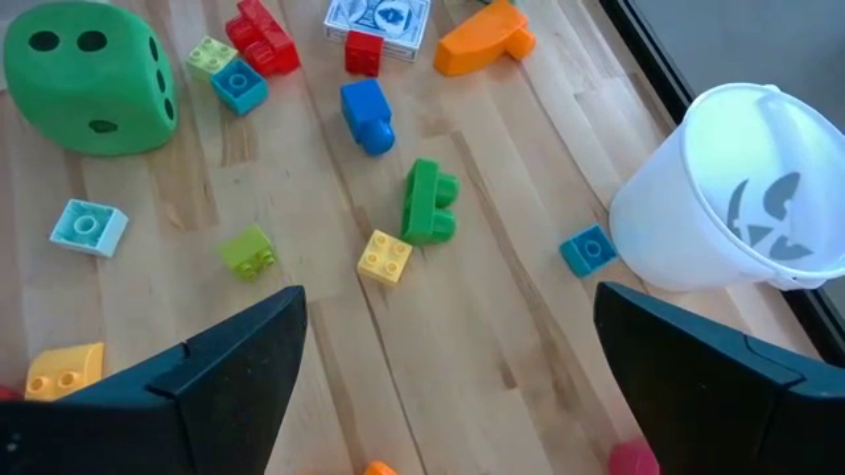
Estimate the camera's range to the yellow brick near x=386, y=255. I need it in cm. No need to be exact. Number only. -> 32
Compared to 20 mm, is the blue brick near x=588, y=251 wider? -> Yes
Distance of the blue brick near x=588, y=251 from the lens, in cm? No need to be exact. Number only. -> 35
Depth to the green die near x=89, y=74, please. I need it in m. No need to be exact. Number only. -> 0.28
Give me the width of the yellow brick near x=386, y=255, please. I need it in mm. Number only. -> 31
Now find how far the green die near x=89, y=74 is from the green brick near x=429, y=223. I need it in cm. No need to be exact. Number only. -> 25
